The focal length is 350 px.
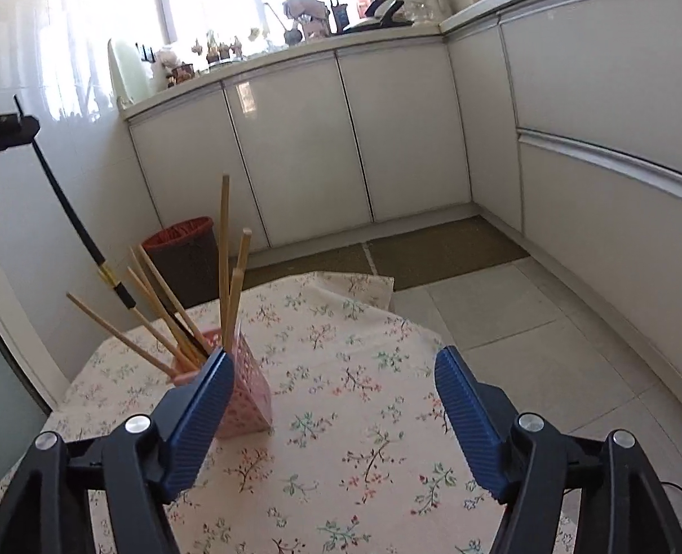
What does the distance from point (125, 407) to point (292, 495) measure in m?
0.30

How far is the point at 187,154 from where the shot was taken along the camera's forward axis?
43.97 inches

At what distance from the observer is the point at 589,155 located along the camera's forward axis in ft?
1.77

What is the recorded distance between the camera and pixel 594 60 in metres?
0.41

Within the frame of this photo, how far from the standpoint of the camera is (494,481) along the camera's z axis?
0.214 ft

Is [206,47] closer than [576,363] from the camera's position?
No

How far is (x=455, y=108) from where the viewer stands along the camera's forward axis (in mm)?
1108

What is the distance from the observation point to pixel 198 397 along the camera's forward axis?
0.09 meters

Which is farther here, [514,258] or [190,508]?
[514,258]

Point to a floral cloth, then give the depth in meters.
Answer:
[342, 457], 0.298 meters

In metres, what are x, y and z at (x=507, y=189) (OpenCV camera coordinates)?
(0.517, -0.267, 0.963)

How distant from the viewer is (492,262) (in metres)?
1.03

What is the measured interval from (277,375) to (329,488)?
0.591ft

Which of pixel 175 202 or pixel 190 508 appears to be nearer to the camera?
pixel 190 508

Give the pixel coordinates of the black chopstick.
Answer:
(69, 211)

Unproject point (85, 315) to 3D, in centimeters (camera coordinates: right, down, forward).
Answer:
(-66.1, 10.7, 71.7)

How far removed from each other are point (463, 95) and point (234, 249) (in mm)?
1037

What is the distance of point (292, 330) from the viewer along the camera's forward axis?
504 millimetres

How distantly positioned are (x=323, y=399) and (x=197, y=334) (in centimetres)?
15.6

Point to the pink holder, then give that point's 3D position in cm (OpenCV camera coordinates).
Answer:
[247,395], at (-9.2, 11.8, 32.1)
